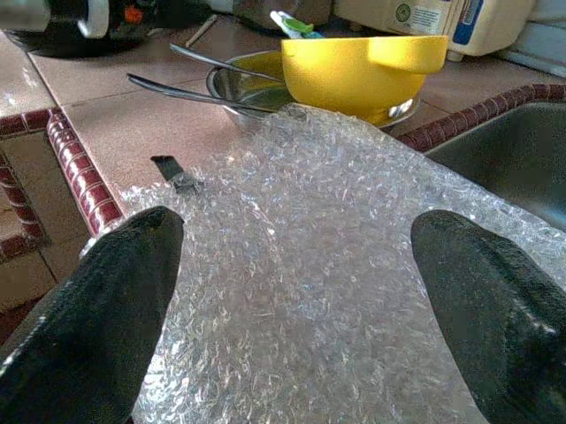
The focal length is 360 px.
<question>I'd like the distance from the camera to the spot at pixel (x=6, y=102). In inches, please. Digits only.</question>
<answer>12.2</answer>
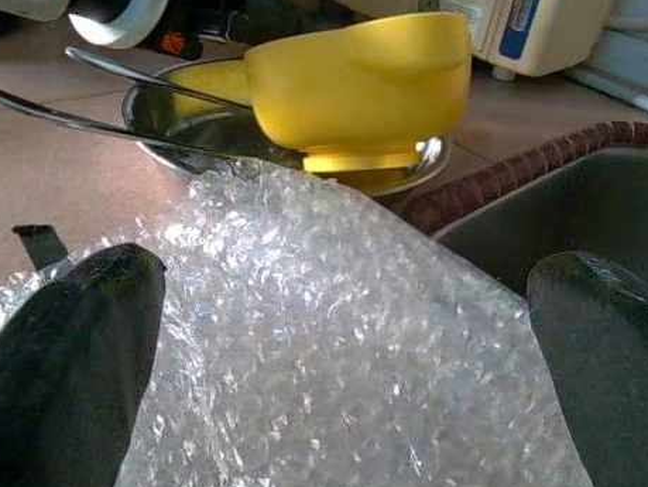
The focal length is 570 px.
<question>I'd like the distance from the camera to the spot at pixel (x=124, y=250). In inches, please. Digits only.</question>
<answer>3.6</answer>
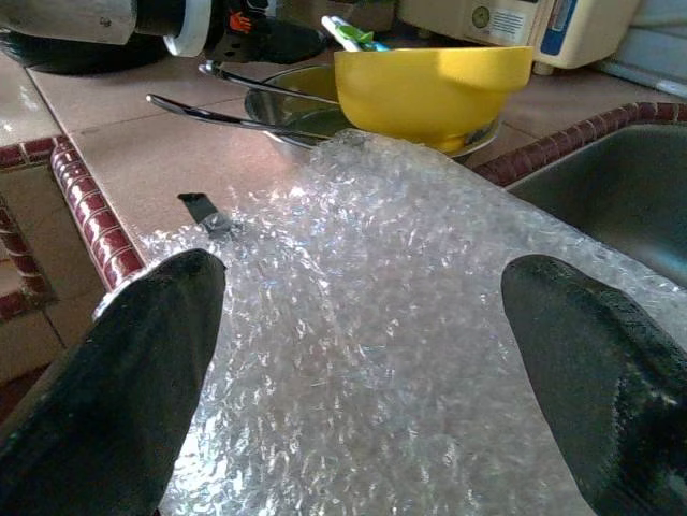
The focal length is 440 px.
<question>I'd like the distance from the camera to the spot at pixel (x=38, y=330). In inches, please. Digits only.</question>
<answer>13.8</answer>
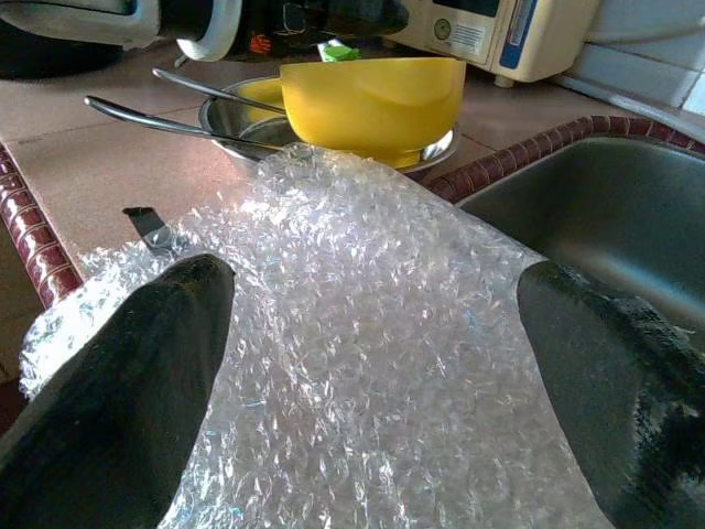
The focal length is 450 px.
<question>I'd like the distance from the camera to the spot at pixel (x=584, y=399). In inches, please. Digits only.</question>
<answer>2.9</answer>
